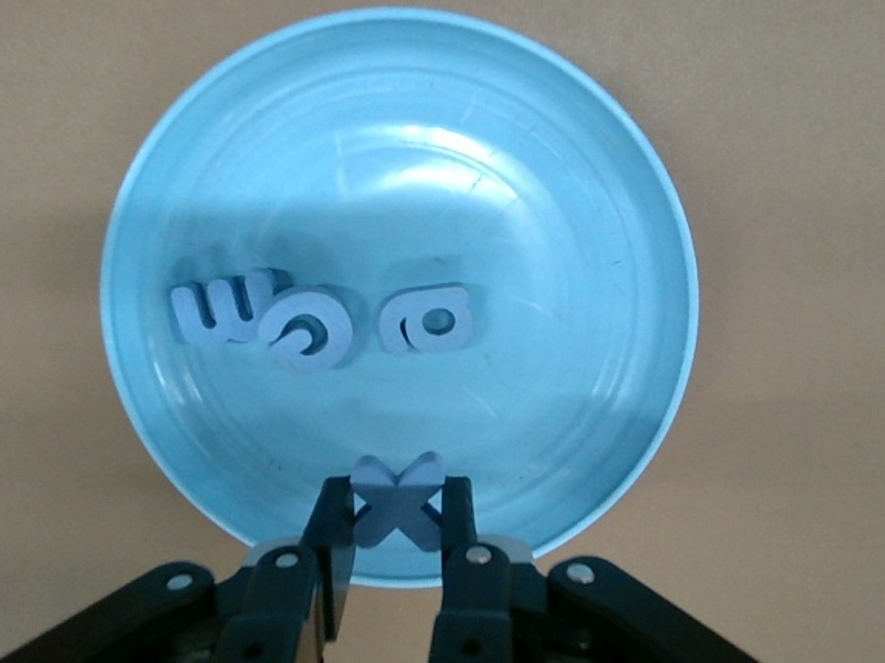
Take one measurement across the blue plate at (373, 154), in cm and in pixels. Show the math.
Physical size ≈ 19.3 cm
Edges: (104, 269), (696, 288)
Size in pixels = sqrt((696 - 104)^2 + (288 - 269)^2) = 592 px
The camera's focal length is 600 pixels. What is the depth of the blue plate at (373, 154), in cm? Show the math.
Depth = focal length * physical size / size in pixels = 600 * 19.3 / 592 = 19.6 cm
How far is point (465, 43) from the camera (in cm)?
18.3
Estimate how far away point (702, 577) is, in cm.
24.3
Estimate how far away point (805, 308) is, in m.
0.22
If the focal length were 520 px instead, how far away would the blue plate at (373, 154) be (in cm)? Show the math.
Depth = focal length * physical size / size in pixels = 520 * 19.3 / 592 = 17.0 cm
